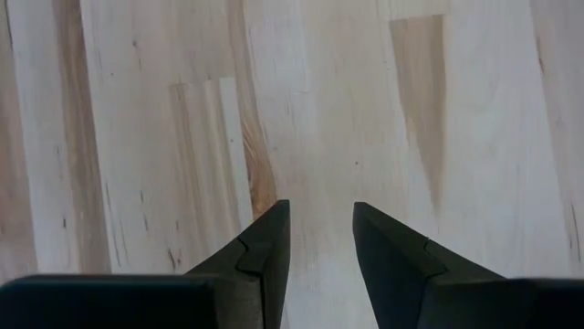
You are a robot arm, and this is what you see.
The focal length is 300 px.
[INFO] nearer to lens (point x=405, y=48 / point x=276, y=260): point x=276, y=260
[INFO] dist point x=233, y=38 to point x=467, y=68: 14 cm
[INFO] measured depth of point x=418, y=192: 17 cm
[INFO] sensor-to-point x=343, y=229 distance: 17 cm
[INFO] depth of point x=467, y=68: 17 cm
